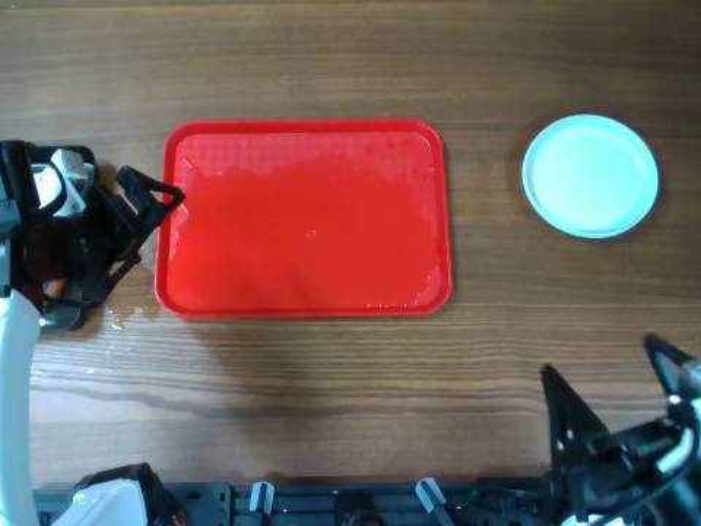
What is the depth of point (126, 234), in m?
0.635
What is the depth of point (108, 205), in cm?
63.7
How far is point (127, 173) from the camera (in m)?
0.653
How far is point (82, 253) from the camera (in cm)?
61.3
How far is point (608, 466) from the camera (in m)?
0.706
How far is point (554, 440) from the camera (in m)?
0.514
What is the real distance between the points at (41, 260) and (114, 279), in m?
0.192
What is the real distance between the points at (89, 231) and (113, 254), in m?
0.035
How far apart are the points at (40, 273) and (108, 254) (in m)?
0.130
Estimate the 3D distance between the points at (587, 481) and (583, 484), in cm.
0.6
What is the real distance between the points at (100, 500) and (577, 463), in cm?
42.3
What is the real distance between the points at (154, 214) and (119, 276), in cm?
12.0
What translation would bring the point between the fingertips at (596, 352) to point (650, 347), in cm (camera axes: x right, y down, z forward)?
4.8, -0.4, 0.8
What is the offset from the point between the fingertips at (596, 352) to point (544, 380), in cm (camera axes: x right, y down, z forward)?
-4.7, 2.0, -1.3
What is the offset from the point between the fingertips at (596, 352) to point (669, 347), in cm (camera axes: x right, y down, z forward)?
5.3, -0.6, -1.2
